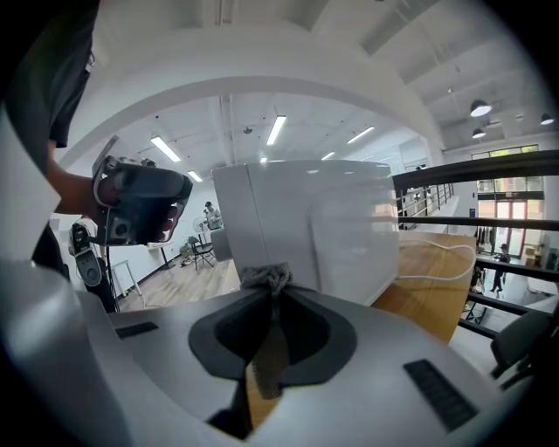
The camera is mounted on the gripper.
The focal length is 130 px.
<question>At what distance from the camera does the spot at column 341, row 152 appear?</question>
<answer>4.962m.</answer>
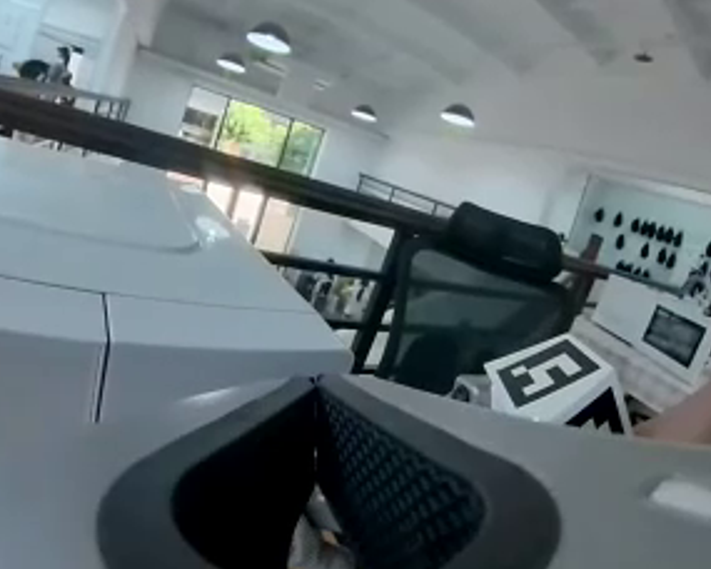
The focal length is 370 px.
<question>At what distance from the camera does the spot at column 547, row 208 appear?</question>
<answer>5.465m.</answer>
